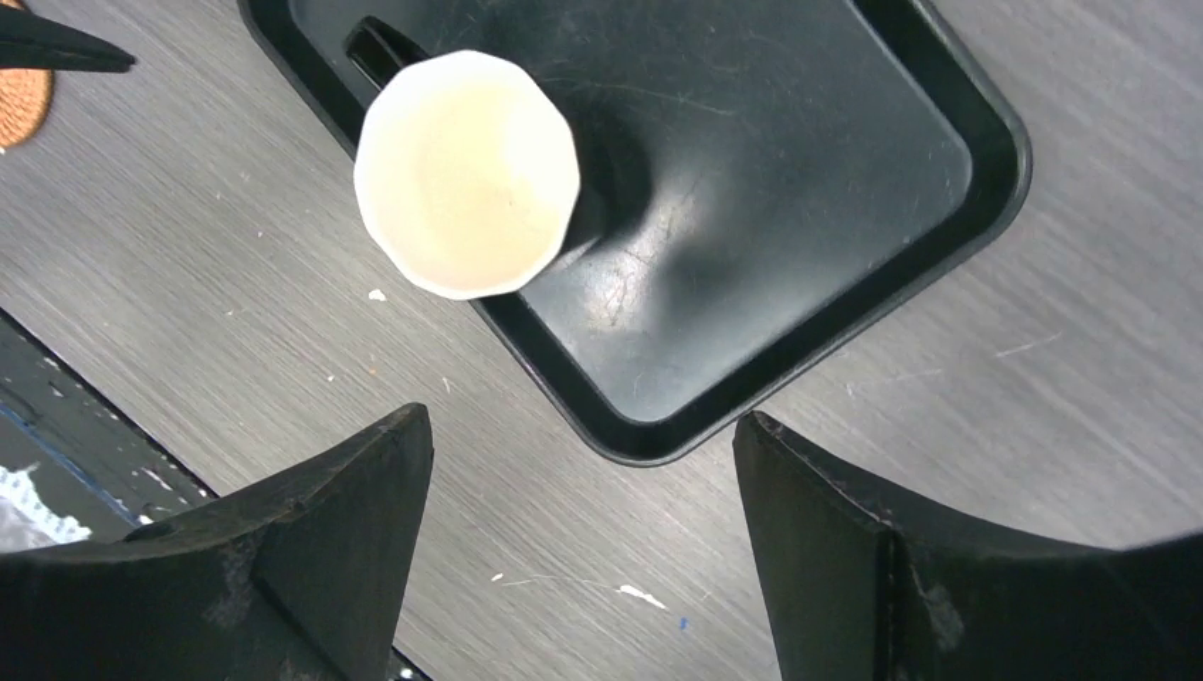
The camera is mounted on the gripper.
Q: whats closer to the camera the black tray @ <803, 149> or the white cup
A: the white cup
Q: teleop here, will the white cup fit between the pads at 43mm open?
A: no
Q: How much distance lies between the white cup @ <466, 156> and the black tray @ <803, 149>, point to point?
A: about 163mm
